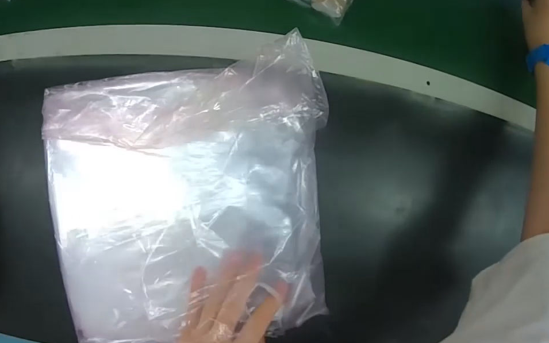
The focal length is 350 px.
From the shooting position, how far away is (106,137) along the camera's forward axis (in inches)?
11.15

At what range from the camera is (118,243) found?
11.55 inches

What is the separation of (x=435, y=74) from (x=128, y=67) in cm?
32.3

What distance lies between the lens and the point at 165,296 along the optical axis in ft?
1.00

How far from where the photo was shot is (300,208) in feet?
1.06

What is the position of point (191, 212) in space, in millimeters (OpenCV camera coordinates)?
(-74, 36, 308)

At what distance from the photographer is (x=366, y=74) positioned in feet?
1.14

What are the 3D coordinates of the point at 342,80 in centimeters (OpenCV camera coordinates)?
(7.0, -9.3, 34.7)

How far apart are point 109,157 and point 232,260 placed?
0.482 ft

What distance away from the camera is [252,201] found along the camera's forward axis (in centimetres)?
31.9

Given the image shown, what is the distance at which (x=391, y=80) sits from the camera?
34.9 centimetres

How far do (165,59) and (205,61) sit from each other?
0.04 meters

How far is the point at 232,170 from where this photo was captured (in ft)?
1.04

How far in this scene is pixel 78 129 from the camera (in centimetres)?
27.8

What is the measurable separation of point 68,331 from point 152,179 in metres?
0.19

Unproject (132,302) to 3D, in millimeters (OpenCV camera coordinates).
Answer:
(-132, 122, 295)
